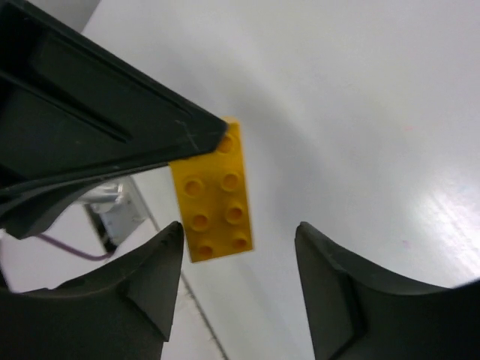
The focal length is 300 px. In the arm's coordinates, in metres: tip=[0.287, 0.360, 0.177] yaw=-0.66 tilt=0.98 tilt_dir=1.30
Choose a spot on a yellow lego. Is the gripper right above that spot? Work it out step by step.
Yellow lego: at (212, 196)
Spot straight below the gripper: (239, 228)
Error right in the picture ≈ 0.001 m
Error up in the picture ≈ 0.016 m
Picture right, in the arm's axes = (cos(yaw), sin(yaw)) = (cos(-0.66), sin(-0.66)) = (0.790, -0.613)
Picture up, in the arm's axes = (-sin(yaw), cos(yaw)) = (0.613, 0.790)
Move = error right × picture right + error up × picture up = 0.001 × (0.790, -0.613) + 0.016 × (0.613, 0.790) = (0.011, 0.012) m
New position = tip + move = (0.287, 0.360) + (0.011, 0.012) = (0.298, 0.372) m
Distance to move = √(0.011² + 0.012²) = 0.016 m
Lined up (within 0.02 m)? 0.016 < 0.02, so yes
